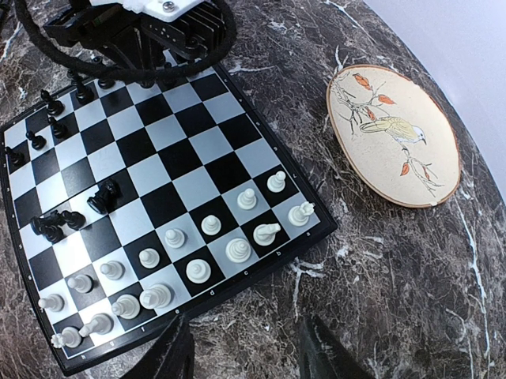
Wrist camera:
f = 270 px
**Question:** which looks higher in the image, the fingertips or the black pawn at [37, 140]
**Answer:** the black pawn at [37, 140]

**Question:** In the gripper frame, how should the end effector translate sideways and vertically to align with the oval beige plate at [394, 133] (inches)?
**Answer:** 7.0 to the right; 0.9 up

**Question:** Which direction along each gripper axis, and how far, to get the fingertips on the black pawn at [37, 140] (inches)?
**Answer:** 8.4 to the left; 1.6 up; 6.1 forward

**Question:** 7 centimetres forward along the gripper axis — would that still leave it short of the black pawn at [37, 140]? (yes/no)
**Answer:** yes

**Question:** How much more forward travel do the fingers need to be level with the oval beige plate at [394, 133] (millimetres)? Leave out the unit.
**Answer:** 228

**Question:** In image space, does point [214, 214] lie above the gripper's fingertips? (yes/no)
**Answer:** yes

